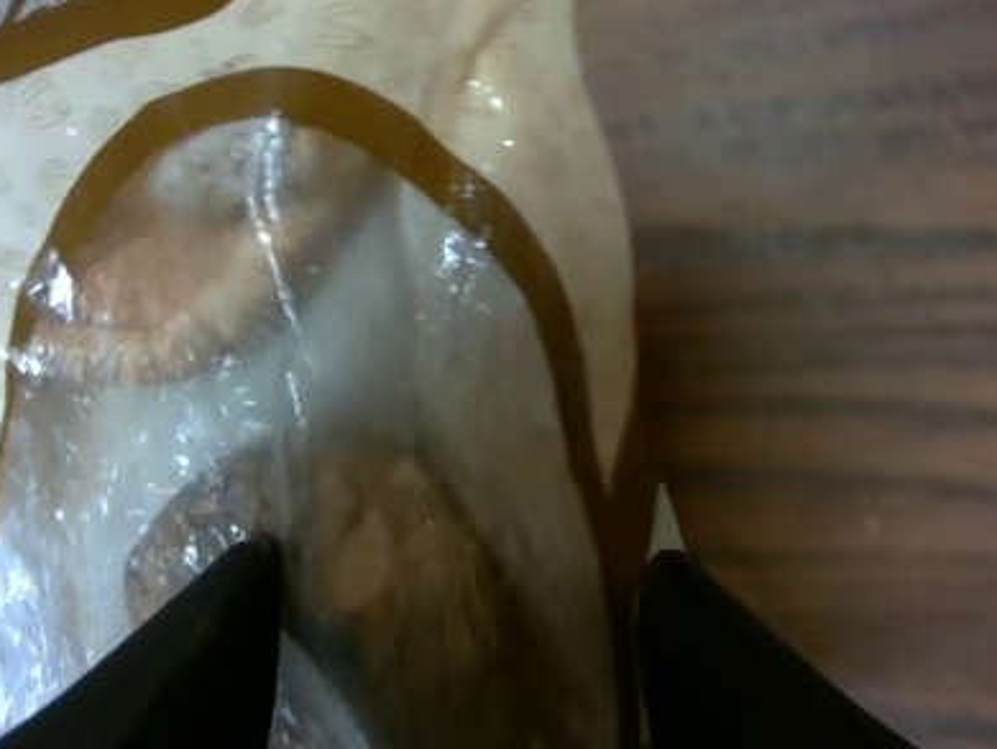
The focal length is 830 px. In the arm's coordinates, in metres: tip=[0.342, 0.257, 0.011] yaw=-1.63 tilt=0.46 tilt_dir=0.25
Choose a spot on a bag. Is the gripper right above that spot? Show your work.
Bag: at (144, 239)
Where the gripper would land: (472, 577)
Offset right in the image ≈ -0.044 m
Offset up in the image ≈ 0.041 m
Image right, in the arm's axes = (cos(yaw), sin(yaw)) = (cos(-1.63), sin(-1.63)) = (-0.059, -0.998)
Image up, in the arm's axes = (-sin(yaw), cos(yaw)) = (0.998, -0.059)
Move = offset right · image right + offset up · image up = -0.044 · (-0.059, -0.998) + 0.041 · (0.998, -0.059) = (0.044, 0.041) m
Goal = tip + move = (0.342, 0.257) + (0.044, 0.041) = (0.386, 0.298) m
Distance to move = √(0.044² + 0.041²) = 0.060 m
Lined up (within 0.02 m)? 0.060 ≥ 0.02, so no
